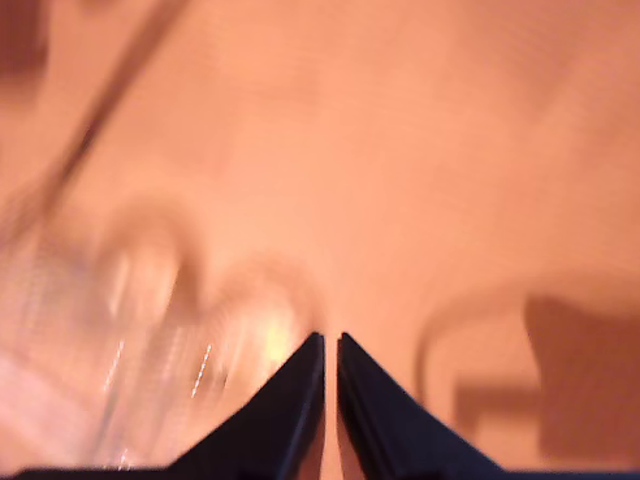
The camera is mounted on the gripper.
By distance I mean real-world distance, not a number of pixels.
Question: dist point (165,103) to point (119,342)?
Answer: I'd say 132 millimetres.

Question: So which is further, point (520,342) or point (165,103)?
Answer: Point (165,103) is the more distant one.

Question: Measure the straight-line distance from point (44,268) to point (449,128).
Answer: Looks like 229 millimetres.

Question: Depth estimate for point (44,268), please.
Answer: Maybe 327 millimetres.

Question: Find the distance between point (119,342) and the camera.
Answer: Point (119,342) sits about 313 millimetres away.

